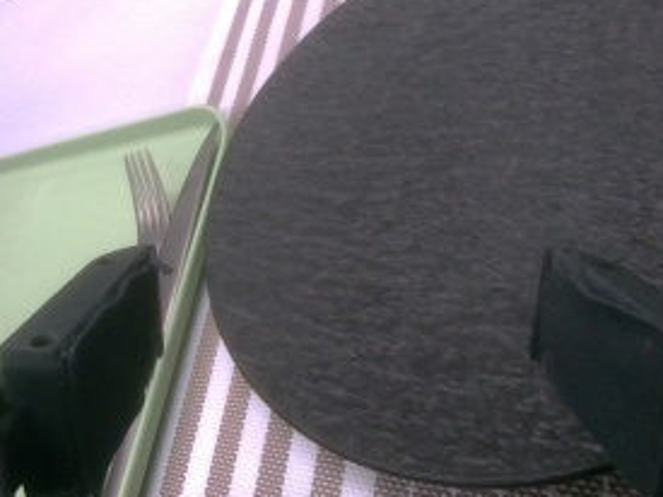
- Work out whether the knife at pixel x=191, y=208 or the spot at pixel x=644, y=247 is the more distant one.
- The knife at pixel x=191, y=208
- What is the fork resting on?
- The fork is resting on the green tray.
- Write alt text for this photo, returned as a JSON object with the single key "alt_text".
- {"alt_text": "A round dark mat on a striped cloth beside a green tray with cutlery, seen between two black gripper fingers."}
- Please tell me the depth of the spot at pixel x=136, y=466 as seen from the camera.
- 8.0 inches
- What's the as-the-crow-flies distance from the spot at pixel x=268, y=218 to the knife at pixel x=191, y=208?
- 2.3 inches
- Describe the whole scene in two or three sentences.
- A large, round, dark board or mat lies on a brown-and-white striped cloth, with a green tray holding cutlery to its left. Two black gripper fingers reach in from the lower left and the right side of the view. A pale, plain surface shows in the upper left corner.
